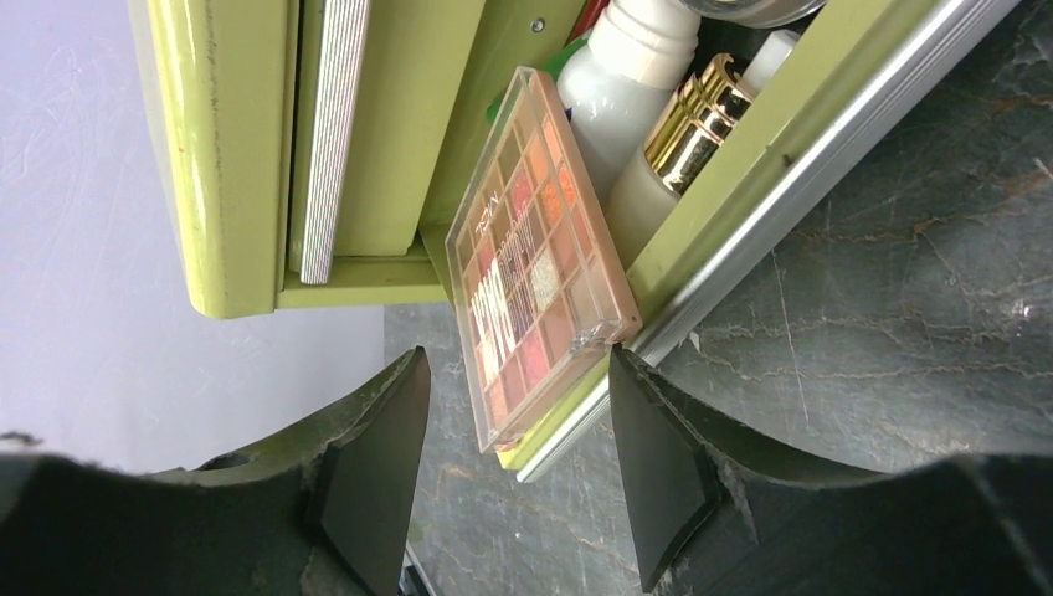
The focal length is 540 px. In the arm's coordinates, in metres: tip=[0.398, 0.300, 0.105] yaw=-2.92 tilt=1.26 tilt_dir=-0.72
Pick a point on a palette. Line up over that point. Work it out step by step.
Palette: at (543, 297)
Going straight down, the gripper lands at: (571, 356)
Error right in the image ≈ -0.017 m
Error up in the image ≈ 0.017 m
Image right, in the arm's axes = (cos(yaw), sin(yaw)) = (cos(-2.92), sin(-2.92)) = (-0.976, -0.220)
Image up, in the arm's axes = (-sin(yaw), cos(yaw)) = (0.220, -0.976)
Move = error right · image right + error up · image up = -0.017 · (-0.976, -0.220) + 0.017 · (0.220, -0.976) = (0.020, -0.013) m
New position = tip + move = (0.398, 0.300) + (0.020, -0.013) = (0.418, 0.287) m
Distance to move = √(0.020² + (-0.013)²) = 0.024 m
Lined up to begin with (within 0.02 m)? 0.024 ≥ 0.02, so no
